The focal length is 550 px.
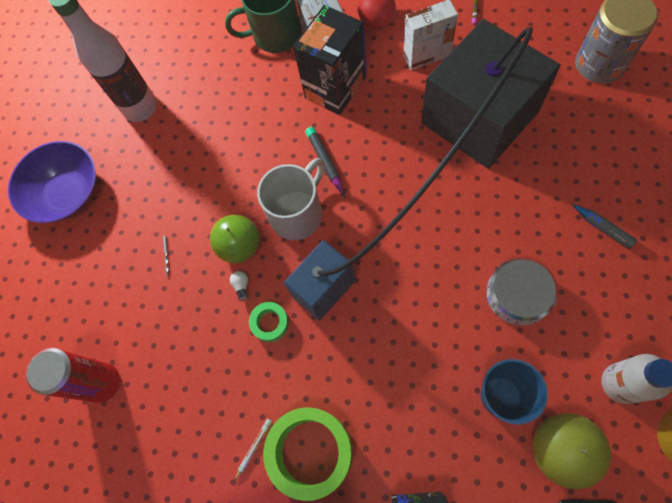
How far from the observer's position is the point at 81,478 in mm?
707

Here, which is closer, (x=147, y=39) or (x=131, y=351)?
(x=131, y=351)

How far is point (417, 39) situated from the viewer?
0.808 m

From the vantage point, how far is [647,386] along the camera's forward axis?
0.604 m

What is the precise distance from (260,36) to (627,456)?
78.4 cm

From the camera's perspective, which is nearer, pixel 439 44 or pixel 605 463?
pixel 605 463

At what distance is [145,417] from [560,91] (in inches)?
29.92

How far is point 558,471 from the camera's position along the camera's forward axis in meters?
0.607

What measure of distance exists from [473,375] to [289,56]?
0.573m

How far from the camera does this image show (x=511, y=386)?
69.8cm

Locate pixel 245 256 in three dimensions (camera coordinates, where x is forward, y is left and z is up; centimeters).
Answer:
(75.0, 12.4, -0.6)

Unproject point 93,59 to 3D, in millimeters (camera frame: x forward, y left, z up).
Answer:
(745, 328, 261)

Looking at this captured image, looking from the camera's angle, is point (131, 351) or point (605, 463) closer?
point (605, 463)

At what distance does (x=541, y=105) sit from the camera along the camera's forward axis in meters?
0.804

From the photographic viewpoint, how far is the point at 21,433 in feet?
2.402

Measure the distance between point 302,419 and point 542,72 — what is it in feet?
1.764

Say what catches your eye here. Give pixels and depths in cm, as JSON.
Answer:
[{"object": "bowl", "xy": [52, 182], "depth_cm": 85.4}, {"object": "box", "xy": [331, 59], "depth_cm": 74.3}, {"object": "can", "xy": [72, 377], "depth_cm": 62.7}]

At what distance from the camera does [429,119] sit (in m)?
0.811
